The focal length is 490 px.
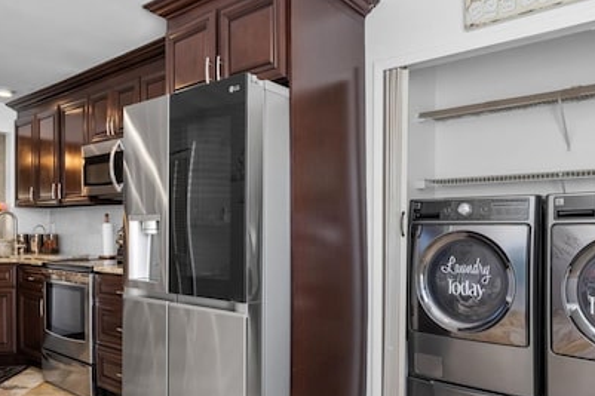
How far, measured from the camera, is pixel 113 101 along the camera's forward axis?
3900mm

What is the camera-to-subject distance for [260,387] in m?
1.96

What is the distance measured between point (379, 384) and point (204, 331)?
3.37ft

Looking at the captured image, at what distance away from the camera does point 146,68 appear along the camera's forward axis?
3.66 m

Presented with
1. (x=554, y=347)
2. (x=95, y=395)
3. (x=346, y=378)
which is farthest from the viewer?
(x=95, y=395)

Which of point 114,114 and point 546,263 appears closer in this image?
point 546,263

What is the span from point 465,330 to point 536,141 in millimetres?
1184

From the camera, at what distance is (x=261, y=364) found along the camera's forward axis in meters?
1.97

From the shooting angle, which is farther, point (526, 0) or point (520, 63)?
point (520, 63)

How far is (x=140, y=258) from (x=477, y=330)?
1667mm

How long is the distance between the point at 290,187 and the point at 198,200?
396 millimetres

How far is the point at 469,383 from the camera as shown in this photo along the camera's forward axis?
231 cm

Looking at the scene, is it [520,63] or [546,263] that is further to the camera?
[520,63]

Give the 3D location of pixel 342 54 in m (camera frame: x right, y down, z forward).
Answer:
(0.23, -0.72, 2.51)

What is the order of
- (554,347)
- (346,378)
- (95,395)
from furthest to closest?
1. (95,395)
2. (346,378)
3. (554,347)

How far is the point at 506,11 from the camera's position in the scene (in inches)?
86.8

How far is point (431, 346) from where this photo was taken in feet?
8.03

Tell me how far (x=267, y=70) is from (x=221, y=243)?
31.5 inches

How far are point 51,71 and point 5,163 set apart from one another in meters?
1.62

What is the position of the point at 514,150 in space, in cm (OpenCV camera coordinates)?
(128, -28, 282)

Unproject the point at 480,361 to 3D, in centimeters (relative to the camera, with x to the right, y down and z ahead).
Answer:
(88, 79, 227)

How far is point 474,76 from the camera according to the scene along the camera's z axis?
9.77 ft

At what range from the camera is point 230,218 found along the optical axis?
2.04m
